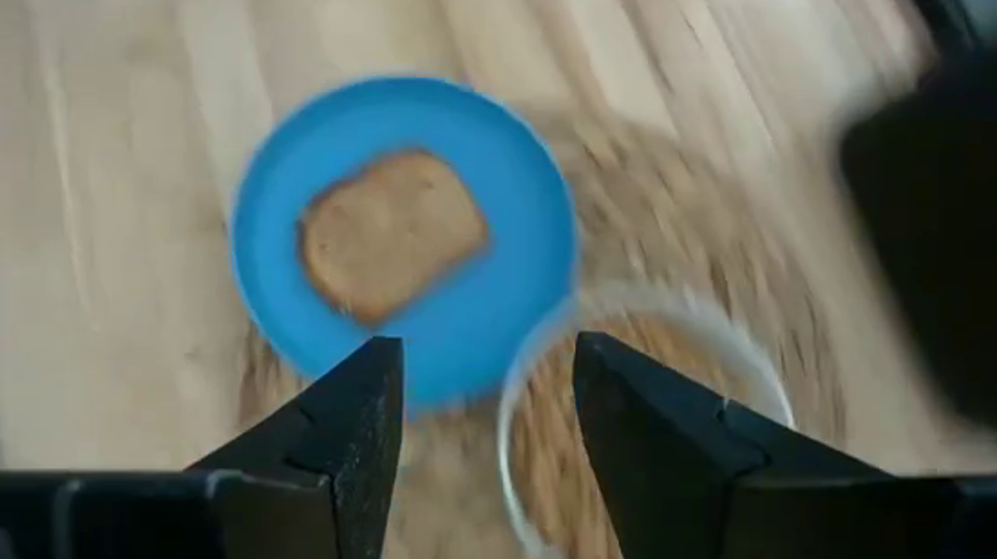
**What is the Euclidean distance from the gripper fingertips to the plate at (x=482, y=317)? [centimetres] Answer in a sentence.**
The gap from the gripper tips to the plate at (x=482, y=317) is around 23.2cm.

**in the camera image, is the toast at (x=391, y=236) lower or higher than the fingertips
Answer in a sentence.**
The toast at (x=391, y=236) is higher in the camera image.

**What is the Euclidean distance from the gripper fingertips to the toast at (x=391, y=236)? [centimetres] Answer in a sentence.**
The gap from the gripper tips to the toast at (x=391, y=236) is around 23.9cm.

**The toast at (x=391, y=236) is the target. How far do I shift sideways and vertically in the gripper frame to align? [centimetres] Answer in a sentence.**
To line the gripper up with the toast at (x=391, y=236) in its own frame, it should move 4.1cm to the left and 5.7cm down.

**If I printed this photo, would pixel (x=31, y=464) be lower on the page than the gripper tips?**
Yes.

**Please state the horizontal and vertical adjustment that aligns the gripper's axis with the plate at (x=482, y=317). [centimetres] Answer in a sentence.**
To center the plate at (x=482, y=317) on the tool axis, the gripper moves 1.1cm to the right and 10.0cm down.

